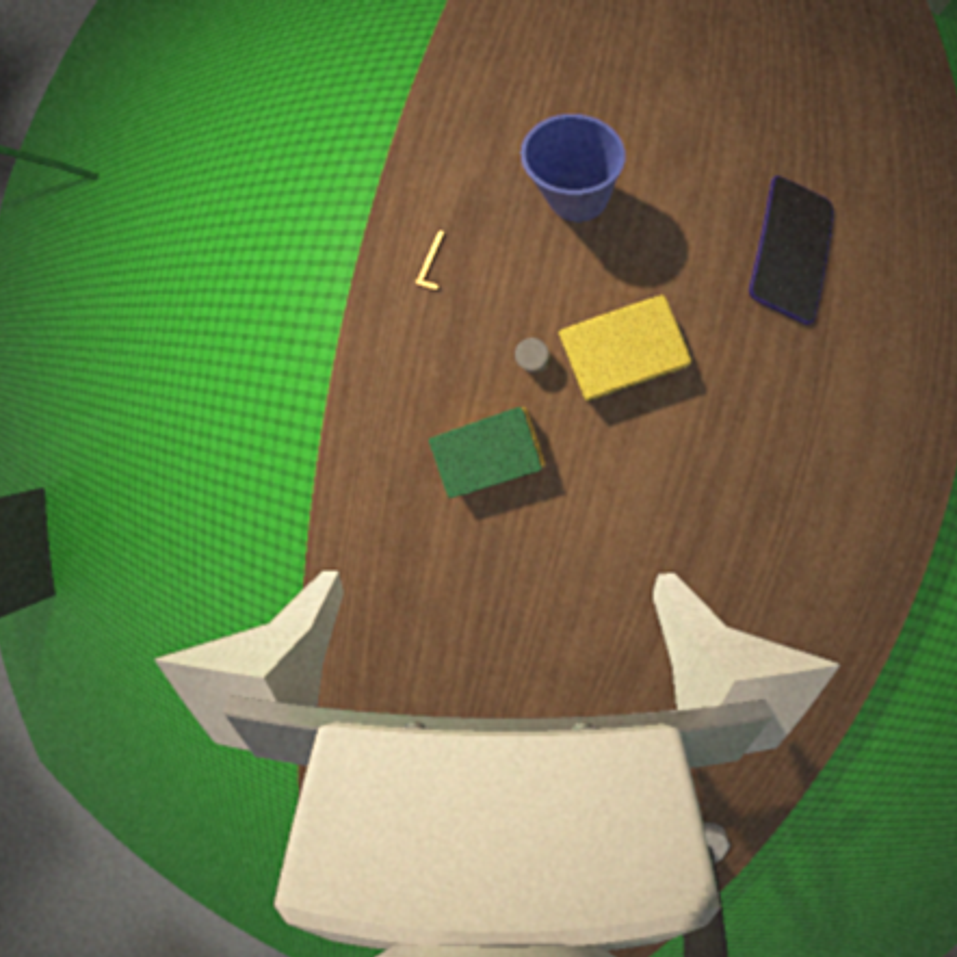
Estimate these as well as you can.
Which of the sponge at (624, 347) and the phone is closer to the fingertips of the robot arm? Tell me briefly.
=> the sponge
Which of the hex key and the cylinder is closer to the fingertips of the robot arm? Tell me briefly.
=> the cylinder
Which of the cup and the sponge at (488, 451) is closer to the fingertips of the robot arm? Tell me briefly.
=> the sponge
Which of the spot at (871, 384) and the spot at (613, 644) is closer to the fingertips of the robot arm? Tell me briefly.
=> the spot at (613, 644)
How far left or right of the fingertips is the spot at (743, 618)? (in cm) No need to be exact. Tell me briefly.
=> Roughly 25 centimeters to the right.
